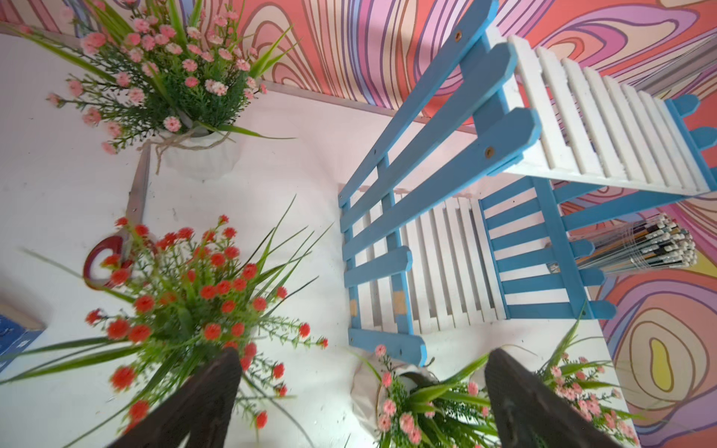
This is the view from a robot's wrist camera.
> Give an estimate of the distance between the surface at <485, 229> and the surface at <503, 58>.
15.8 inches
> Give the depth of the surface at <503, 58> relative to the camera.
5.2 inches
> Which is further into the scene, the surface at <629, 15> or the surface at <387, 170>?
the surface at <629, 15>
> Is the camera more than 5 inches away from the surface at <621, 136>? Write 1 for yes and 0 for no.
1
